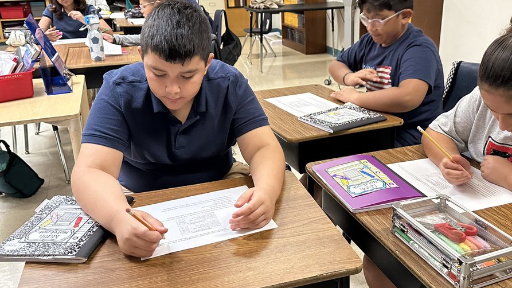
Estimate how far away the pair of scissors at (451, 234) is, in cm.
92.9
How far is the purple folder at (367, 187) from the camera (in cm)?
120.4
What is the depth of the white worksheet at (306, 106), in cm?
200.8
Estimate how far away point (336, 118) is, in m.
1.771
